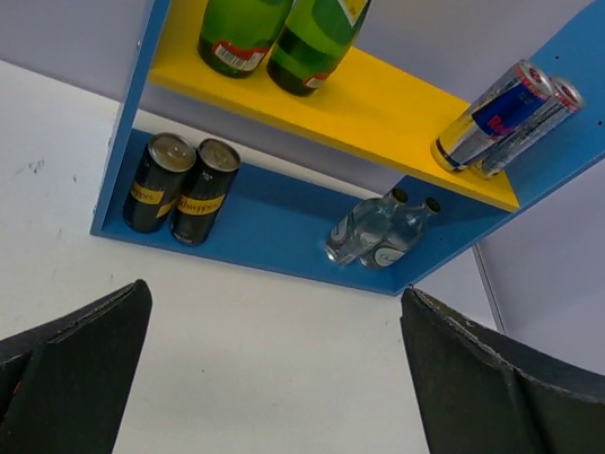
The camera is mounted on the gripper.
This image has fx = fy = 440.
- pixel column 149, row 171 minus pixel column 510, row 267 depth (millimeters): -501
